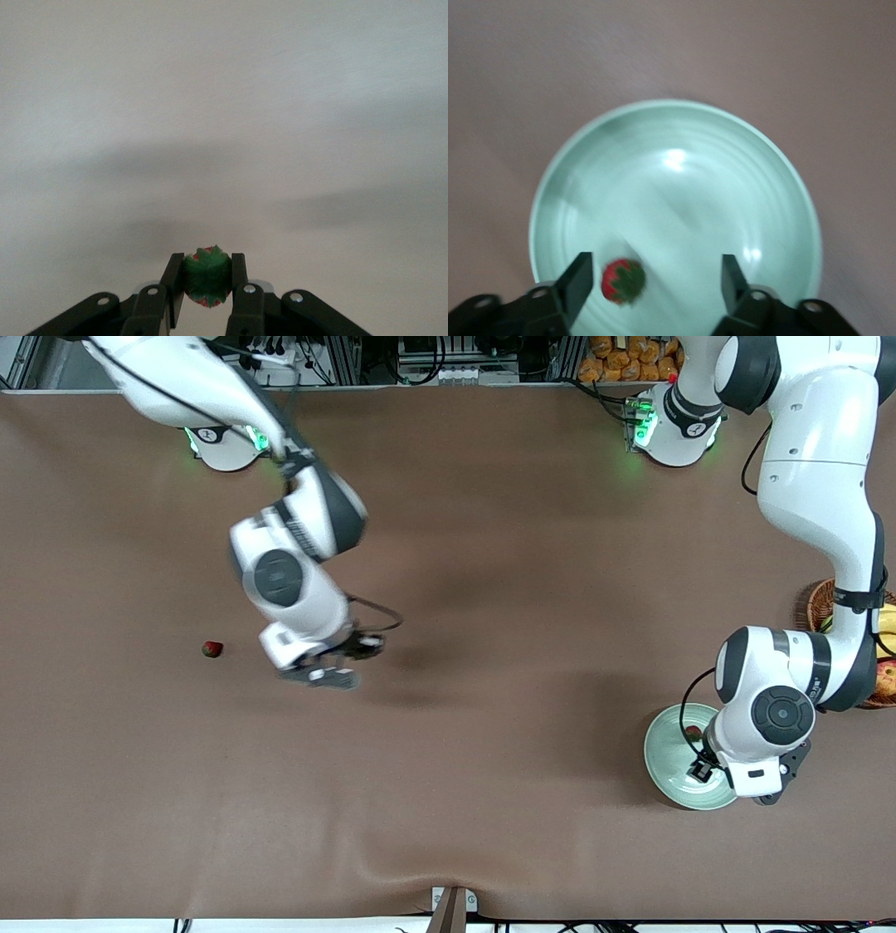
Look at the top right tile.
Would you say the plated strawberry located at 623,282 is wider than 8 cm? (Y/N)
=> N.
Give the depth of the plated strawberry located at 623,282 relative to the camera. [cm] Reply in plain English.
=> Depth: 18.8 cm.
